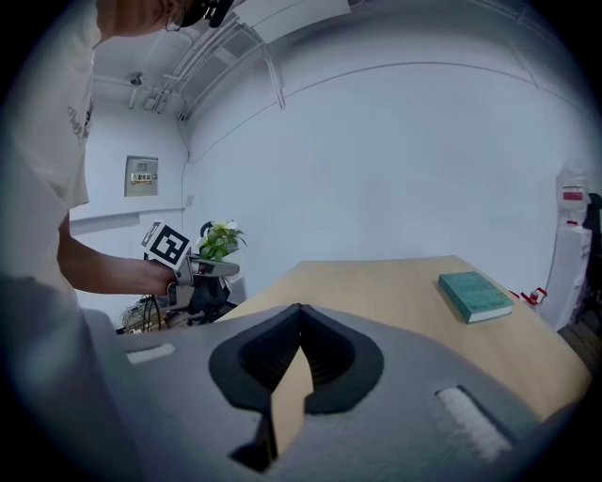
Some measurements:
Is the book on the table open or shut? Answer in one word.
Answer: Shut
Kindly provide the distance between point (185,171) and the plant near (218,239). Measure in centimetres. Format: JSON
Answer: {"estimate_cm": 219.4}
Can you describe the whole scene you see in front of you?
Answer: I see a room with pale walls and a light wooden table with a green book lying on it. On the left, a person in a light-coloured shirt is holding a device with a square marker on it, with a leafy green plant beyond. A white water dispenser appears to stand at the right, and my gripper is in the foreground.
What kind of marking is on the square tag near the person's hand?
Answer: It has a blocky black-and-white pattern, like a fiducial marker.
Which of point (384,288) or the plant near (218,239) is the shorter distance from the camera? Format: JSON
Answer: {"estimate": "plant near (218,239)"}
